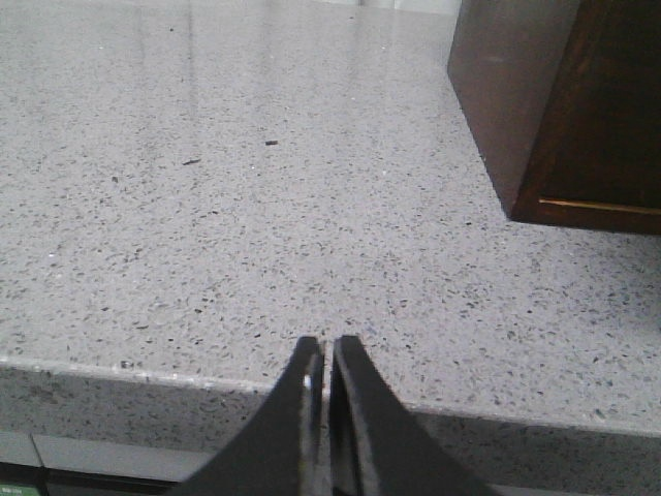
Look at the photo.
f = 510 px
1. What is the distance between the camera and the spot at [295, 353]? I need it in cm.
9.8
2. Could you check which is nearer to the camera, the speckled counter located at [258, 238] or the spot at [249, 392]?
spot at [249, 392]
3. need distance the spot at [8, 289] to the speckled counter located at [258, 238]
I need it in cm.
10.2
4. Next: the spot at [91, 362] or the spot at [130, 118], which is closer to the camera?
spot at [91, 362]
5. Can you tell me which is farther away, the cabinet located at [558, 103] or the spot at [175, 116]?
spot at [175, 116]
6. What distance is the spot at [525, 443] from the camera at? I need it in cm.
17.2
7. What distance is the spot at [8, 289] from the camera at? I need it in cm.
20.2
